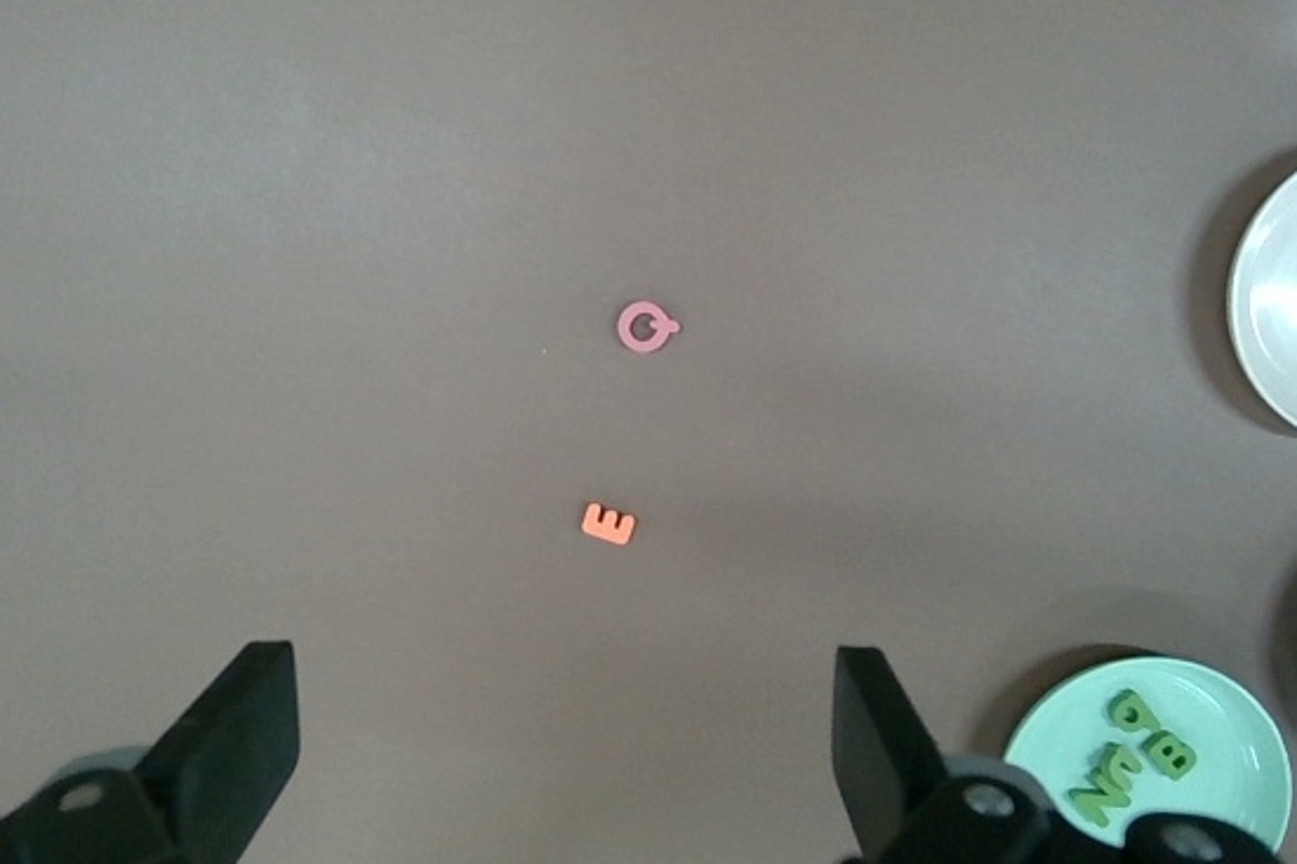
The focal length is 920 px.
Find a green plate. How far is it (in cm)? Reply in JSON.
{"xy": [1232, 803], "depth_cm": 62.2}
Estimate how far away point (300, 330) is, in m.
0.594
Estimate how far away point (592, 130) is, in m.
0.583
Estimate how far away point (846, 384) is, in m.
0.601
